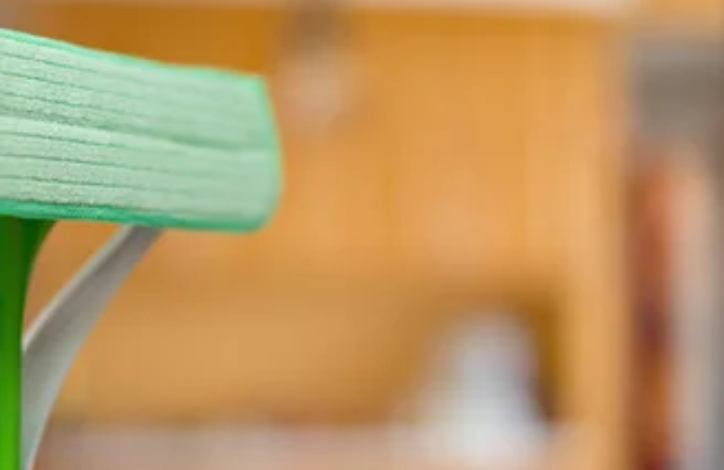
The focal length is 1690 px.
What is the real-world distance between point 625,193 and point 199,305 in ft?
7.10

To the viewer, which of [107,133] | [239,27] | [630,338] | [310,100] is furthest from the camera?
[630,338]

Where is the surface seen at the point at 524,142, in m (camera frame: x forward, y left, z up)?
(6.12, -0.59, 0.33)

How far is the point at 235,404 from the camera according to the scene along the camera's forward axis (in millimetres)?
6353

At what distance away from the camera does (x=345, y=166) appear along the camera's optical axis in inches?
237

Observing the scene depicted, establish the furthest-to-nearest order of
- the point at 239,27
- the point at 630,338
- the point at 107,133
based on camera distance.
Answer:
1. the point at 630,338
2. the point at 239,27
3. the point at 107,133

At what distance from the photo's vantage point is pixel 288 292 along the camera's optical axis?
637cm

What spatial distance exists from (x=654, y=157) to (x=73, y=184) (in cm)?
730

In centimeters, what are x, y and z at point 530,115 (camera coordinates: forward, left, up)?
(612, -61, 43)

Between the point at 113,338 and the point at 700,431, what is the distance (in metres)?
2.75

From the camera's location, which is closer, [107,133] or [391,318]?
[107,133]

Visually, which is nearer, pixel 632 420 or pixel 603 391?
pixel 603 391

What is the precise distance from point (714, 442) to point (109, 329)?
9.10 ft

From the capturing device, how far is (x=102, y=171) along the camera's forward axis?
0.54 meters

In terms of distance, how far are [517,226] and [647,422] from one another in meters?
1.84

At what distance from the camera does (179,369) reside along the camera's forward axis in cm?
631

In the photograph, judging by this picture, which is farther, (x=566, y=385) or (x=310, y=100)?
(x=566, y=385)

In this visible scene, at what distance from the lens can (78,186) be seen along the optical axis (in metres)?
0.53

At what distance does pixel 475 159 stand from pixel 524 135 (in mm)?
195

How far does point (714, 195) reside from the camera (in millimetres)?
7250

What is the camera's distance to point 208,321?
6.36 m

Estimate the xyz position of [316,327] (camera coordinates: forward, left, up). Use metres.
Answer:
(6.43, 0.17, -0.35)

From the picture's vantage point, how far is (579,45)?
20.1 feet
